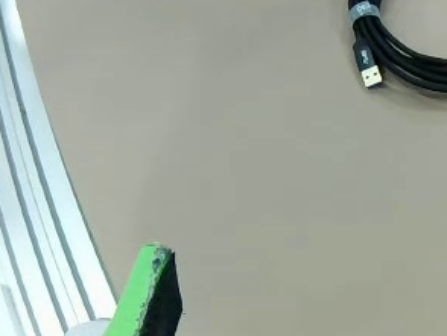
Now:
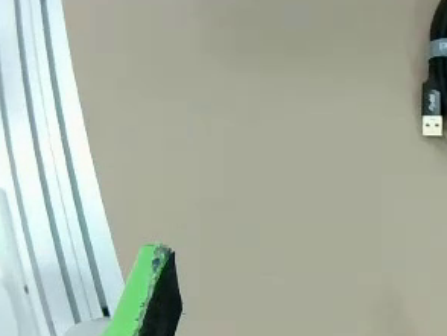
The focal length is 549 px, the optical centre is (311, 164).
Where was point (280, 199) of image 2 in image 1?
[249, 173]
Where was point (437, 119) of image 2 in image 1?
[373, 69]
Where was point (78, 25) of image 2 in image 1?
[50, 80]
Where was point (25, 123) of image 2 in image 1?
[20, 220]
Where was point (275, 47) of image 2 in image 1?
[219, 54]
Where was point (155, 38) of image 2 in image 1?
[117, 74]
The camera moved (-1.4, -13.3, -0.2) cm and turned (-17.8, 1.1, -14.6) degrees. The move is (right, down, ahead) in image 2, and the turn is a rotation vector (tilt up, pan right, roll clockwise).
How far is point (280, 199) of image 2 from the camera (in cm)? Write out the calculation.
Match in image 1: (249, 173)
Lens distortion: small
With the camera's turn undone = (249, 173) rotated by (17.8, -1.1, 14.6) degrees = (257, -19)
Disparity in y = -19 - 199 = -218 px
Pixels from centre = -19 - 164 = -183 px
Depth = (focal length · move down - pixels from centre · move ahead) / disparity = (549 · (-13.3) - (-183) · (-0.2)) / (-218) = (-7301.7 - 36.6) / (-218) = -7338.3 / (-218) = 33.7 cm
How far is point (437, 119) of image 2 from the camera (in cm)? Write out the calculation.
Match in image 1: (373, 69)
Lens distortion: small
With the camera's turn undone = (373, 69) rotated by (17.8, -1.1, 14.6) degrees = (416, -100)
Disparity in y = -100 - 119 = -219 px
Pixels from centre = -100 - 164 = -264 px
Depth = (focal length · move down - pixels from centre · move ahead) / disparity = (549 · (-13.3) - (-264) · (-0.2)) / (-219) = (-7301.7 - 52.8) / (-219) = -7354.5 / (-219) = 33.6 cm
